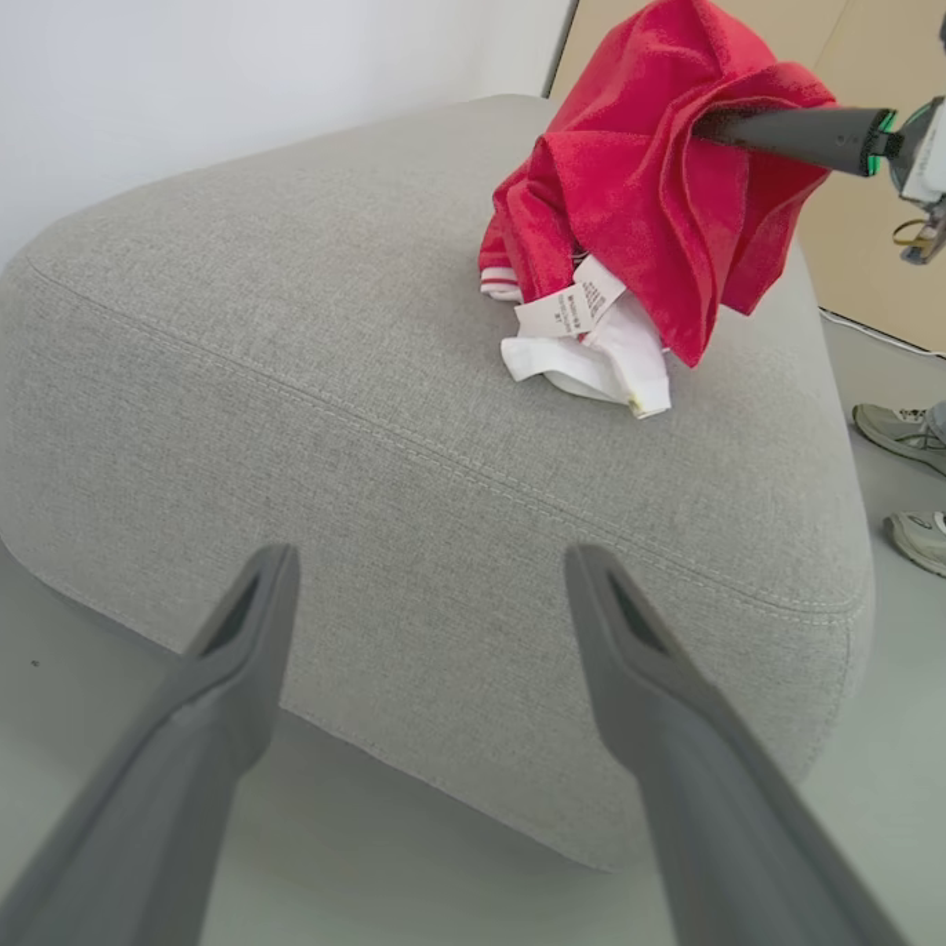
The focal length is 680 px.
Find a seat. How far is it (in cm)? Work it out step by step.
Position in the image: (335, 366)
Edge pixels: (61, 221), (872, 643)
Apparent size = sqrt((872 - 61)**2 + (643 - 221)**2) = 914 px
True size ~ 49.5 cm
Distance = focal length * true size / apparent size = 680 * 49.5 / 914 = 36.8 cm
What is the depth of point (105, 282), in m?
0.357
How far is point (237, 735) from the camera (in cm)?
8.1
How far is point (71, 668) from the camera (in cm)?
54.5
